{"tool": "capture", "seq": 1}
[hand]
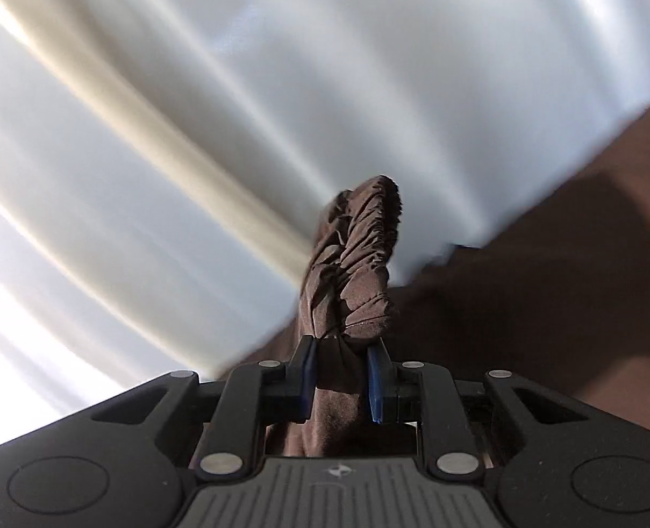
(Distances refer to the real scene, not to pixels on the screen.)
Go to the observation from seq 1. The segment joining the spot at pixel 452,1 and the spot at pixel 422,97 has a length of 3.6 inches.
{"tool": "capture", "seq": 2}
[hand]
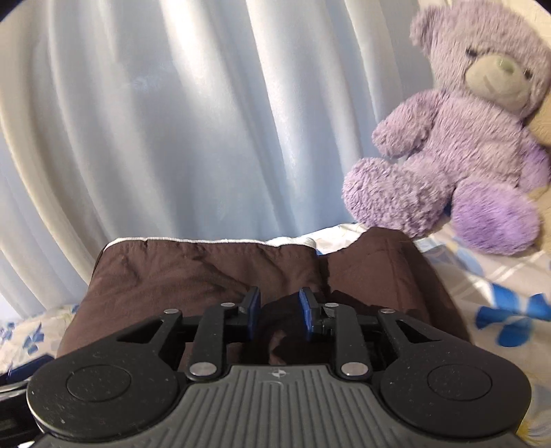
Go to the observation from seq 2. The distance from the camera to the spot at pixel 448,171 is 10.8 inches.
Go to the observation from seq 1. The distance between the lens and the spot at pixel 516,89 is 12.1 inches.
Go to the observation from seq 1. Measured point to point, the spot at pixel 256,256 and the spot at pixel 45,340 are 17.5 inches apart.
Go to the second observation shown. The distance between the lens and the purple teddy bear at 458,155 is 9.8 inches.
